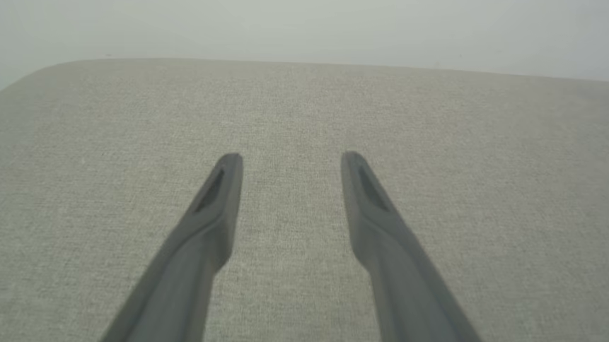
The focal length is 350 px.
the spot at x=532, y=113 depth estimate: 14.9 inches
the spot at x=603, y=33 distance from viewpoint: 24.2 inches
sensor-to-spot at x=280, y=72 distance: 18.0 inches
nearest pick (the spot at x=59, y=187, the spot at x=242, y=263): The spot at x=242, y=263
